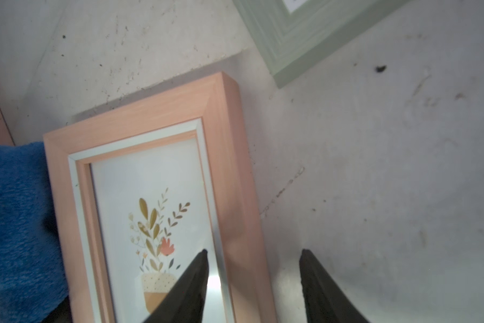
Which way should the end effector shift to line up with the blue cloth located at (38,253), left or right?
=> left
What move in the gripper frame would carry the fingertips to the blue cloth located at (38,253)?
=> left: 14.8 cm, down: 2.1 cm and forward: 2.0 cm
